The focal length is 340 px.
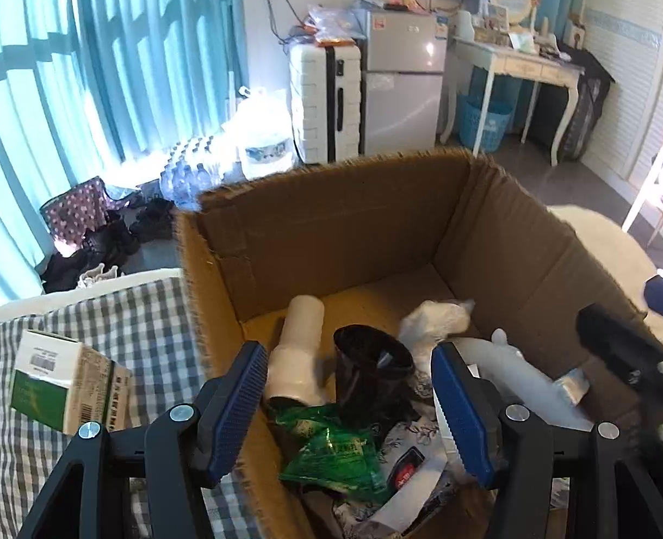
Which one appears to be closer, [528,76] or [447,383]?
[447,383]

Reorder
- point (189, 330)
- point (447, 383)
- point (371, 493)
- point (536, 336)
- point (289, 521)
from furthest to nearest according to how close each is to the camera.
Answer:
point (189, 330) → point (536, 336) → point (371, 493) → point (289, 521) → point (447, 383)

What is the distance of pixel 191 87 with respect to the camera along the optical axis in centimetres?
154.2

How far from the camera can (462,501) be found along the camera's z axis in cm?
19.5

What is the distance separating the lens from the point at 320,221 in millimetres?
241

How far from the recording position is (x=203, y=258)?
195 mm

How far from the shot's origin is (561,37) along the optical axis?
1487 mm

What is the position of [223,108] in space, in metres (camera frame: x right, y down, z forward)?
(-0.627, -0.911, 1.688)

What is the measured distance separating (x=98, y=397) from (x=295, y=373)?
6.69 inches

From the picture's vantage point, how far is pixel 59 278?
3.556ft

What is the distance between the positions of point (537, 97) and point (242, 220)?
2436 millimetres

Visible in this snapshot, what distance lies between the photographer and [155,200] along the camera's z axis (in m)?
1.37

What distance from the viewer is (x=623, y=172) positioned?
1.54 meters

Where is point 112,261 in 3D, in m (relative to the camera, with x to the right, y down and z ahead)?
(-0.887, -0.028, 1.148)

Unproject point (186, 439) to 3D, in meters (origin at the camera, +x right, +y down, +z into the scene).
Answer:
(-0.035, 0.040, 0.067)

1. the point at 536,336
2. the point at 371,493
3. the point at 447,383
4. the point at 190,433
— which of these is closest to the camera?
the point at 190,433

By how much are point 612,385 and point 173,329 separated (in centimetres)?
38.3

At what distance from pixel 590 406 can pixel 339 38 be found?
1490 mm

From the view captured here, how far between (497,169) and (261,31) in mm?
1690

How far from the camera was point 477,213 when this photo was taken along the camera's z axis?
26.2cm

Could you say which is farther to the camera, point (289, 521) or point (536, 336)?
point (536, 336)

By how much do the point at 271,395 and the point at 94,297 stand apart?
0.26 meters
